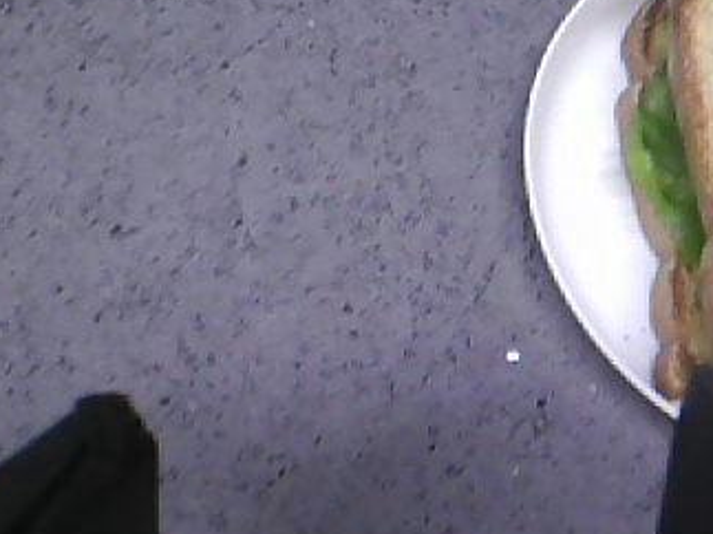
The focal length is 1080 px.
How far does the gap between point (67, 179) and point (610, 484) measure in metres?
0.174

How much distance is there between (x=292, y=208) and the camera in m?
0.315

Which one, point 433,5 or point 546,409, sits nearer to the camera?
point 546,409

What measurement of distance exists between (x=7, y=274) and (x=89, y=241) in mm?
23

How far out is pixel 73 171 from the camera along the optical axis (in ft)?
1.030

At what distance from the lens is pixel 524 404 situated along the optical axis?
11.80 inches

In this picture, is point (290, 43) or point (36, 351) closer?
point (36, 351)

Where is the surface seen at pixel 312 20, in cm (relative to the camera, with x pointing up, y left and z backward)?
(7.7, 1.4, -33.8)

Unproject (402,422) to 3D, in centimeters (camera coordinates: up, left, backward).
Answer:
(-4.2, -1.3, -29.6)

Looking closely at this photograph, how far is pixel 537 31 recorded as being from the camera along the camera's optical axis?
0.344 metres

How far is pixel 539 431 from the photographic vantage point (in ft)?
0.975

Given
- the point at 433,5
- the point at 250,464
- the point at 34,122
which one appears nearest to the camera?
the point at 250,464

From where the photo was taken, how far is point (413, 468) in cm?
29.1

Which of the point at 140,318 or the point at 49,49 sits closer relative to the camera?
the point at 140,318

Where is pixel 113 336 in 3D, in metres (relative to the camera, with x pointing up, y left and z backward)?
(-0.019, 0.065, -0.298)

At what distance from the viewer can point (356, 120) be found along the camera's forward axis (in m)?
0.327

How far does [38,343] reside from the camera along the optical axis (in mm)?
296

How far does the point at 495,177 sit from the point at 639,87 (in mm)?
51

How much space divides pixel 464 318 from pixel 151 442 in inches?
7.83

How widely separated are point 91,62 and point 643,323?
0.179 m

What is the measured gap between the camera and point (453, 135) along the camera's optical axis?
0.328 metres

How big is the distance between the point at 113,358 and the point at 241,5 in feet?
0.385

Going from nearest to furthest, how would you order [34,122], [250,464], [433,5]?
1. [250,464]
2. [34,122]
3. [433,5]
